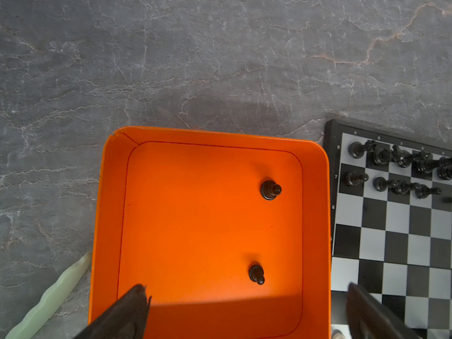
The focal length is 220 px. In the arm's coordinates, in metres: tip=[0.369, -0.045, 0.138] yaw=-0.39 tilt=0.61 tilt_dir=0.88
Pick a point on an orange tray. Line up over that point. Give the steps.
Orange tray: at (189, 223)
Where the gripper would land: (220, 240)
Error right in the picture ≈ -0.032 m
Error up in the picture ≈ 0.017 m
Picture right, in the arm's axes = (cos(yaw), sin(yaw)) = (cos(-0.39), sin(-0.39)) = (0.925, -0.380)
Picture up, in the arm's axes = (-sin(yaw), cos(yaw)) = (0.380, 0.925)
Move = error right × picture right + error up × picture up = -0.032 × (0.925, -0.380) + 0.017 × (0.380, 0.925) = (-0.023, 0.028) m
Target = tip + move = (0.369, -0.045) + (-0.023, 0.028) = (0.346, -0.017) m
Length of the move = √((-0.023)² + 0.028²) = 0.036 m
Lined up before the move (within 0.02 m)? 0.036 ≥ 0.02, so no
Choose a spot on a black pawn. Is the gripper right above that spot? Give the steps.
Black pawn: at (352, 180)
Where the gripper would land: (220, 240)
Error right in the picture ≈ 0.141 m
Error up in the picture ≈ 0.058 m
Picture right, in the arm's axes = (cos(yaw), sin(yaw)) = (cos(-0.39), sin(-0.39)) = (0.925, -0.380)
Picture up, in the arm's axes = (-sin(yaw), cos(yaw)) = (0.380, 0.925)
Move = error right × picture right + error up × picture up = 0.141 × (0.925, -0.380) + 0.058 × (0.380, 0.925) = (0.152, 0.000) m
Target = tip + move = (0.369, -0.045) + (0.152, 0.000) = (0.521, -0.045) m
Length of the move = √(0.152² + 0.000²) = 0.152 m
Lined up (within 0.02 m)? 0.152 ≥ 0.02, so no
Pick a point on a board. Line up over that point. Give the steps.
Board: at (429, 254)
Where the gripper would land: (220, 240)
Error right in the picture ≈ 0.244 m
Error up in the picture ≈ -0.024 m
Picture right, in the arm's axes = (cos(yaw), sin(yaw)) = (cos(-0.39), sin(-0.39)) = (0.925, -0.380)
Picture up, in the arm's axes = (-sin(yaw), cos(yaw)) = (0.380, 0.925)
Move = error right × picture right + error up × picture up = 0.244 × (0.925, -0.380) + (-0.024) × (0.380, 0.925) = (0.217, -0.115) m
Target = tip + move = (0.369, -0.045) + (0.217, -0.115) = (0.586, -0.160) m
Length of the move = √(0.217² + (-0.115)²) = 0.246 m
Lined up before the move (within 0.02 m)? 0.246 ≥ 0.02, so no
